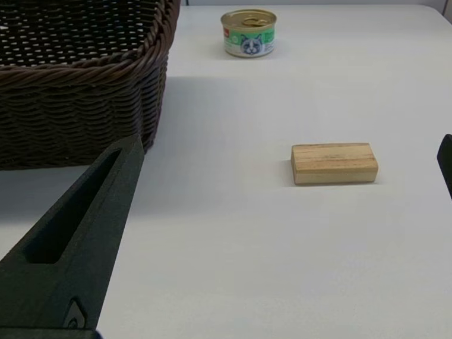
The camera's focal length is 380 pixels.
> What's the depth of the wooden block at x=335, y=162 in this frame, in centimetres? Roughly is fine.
33
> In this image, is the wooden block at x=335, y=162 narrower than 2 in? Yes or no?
yes
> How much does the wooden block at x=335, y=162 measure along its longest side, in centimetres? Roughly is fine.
7
